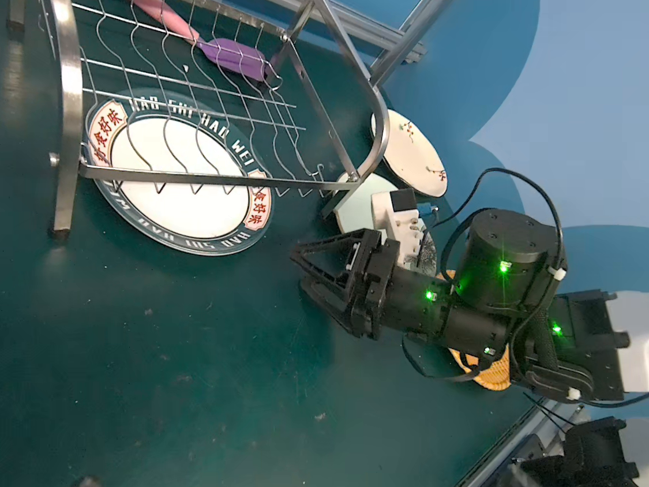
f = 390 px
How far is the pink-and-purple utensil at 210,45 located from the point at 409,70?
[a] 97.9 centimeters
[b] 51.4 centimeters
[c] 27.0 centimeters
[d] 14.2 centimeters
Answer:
b
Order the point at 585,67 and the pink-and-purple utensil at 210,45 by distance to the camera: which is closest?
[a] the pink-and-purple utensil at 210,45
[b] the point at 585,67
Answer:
a
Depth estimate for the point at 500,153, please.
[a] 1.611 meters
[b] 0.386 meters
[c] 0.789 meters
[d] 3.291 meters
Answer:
c
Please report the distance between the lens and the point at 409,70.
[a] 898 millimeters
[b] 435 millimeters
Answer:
a
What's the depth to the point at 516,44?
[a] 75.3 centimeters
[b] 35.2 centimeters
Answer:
a
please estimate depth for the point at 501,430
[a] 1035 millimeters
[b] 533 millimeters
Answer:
b
